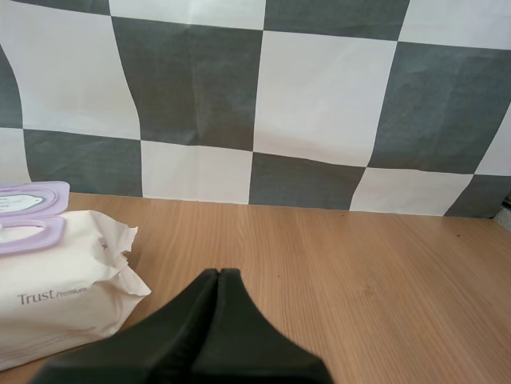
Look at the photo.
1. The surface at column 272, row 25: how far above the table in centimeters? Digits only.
24.1
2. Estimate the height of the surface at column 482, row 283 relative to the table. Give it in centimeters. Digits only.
0.0
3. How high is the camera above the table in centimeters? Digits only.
23.3
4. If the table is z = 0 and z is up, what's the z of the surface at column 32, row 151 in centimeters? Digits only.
5.8
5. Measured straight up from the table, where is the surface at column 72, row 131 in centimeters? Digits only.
9.0
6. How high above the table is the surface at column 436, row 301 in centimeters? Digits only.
0.0
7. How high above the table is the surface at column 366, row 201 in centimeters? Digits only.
2.0
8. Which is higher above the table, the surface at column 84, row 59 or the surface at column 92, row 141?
surface at column 84, row 59
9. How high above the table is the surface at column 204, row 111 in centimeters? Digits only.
13.8
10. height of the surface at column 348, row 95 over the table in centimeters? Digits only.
17.6
